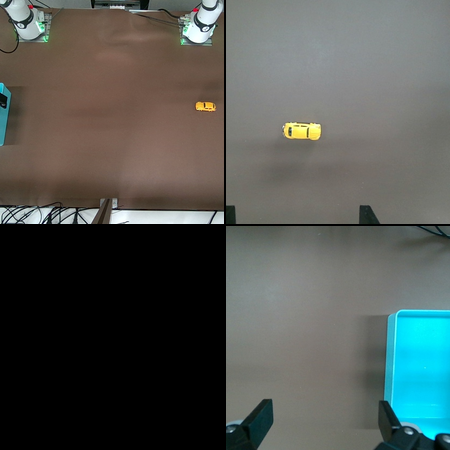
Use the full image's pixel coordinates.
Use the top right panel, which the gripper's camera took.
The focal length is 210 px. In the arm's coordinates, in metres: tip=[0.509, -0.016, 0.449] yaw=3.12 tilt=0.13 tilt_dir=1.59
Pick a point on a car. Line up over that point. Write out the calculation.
Car: at (301, 131)
Where the gripper would land: (306, 117)
Gap right in the image ~ -0.014 m
Gap up in the image ~ -0.034 m
Image right, in the arm's axes = (cos(yaw), sin(yaw)) = (cos(3.12), sin(3.12)) = (-1.000, 0.022)
Image up, in the arm's axes = (-sin(yaw), cos(yaw)) = (-0.022, -1.000)
Move = gap right * image right + gap up * image up = -0.014 * (-1.000, 0.022) + (-0.034) * (-0.022, -1.000) = (0.015, 0.034) m
Target = tip + move = (0.509, -0.016) + (0.015, 0.034) = (0.524, 0.018) m
Distance to move = sqrt(0.015**2 + 0.034**2) = 0.037 m
Already lined up (within 0.02 m)? 0.037 >= 0.02, so no
